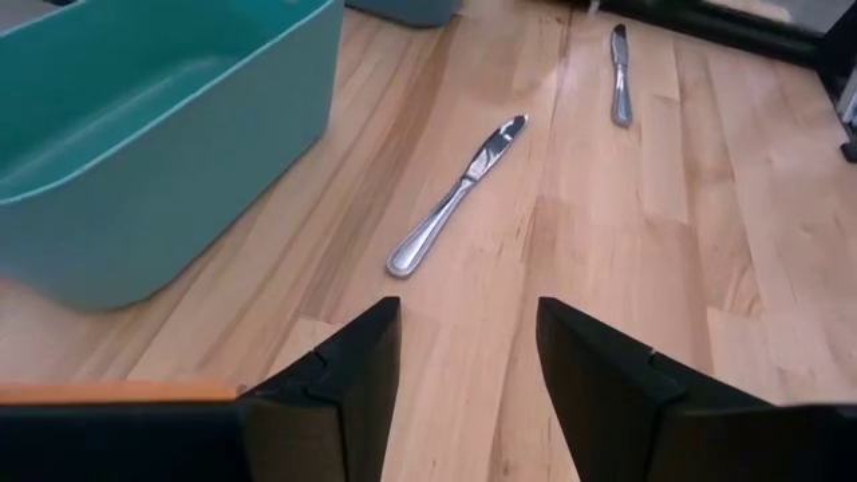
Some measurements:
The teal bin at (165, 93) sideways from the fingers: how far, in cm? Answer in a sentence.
The horizontal offset in the image from the tool tip to the teal bin at (165, 93) is 23.3 cm to the left.

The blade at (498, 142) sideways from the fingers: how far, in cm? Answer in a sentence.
The horizontal offset in the image from the tool tip to the blade at (498, 142) is 4.8 cm to the right.

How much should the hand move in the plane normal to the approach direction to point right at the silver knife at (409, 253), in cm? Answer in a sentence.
The in-plane displacement from the gripper axis to the silver knife at (409, 253) amounts to 2.7 cm to the left and 5.2 cm down.

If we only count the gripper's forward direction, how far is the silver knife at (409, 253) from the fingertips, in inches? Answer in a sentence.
Moving straight along its axis, the tool tip reaches the level of the silver knife at (409, 253) after 7.2 in.

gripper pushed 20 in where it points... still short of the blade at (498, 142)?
no

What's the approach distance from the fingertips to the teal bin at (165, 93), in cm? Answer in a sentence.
Moving straight along its axis, the tool tip reaches the level of the teal bin at (165, 93) after 28.2 cm.

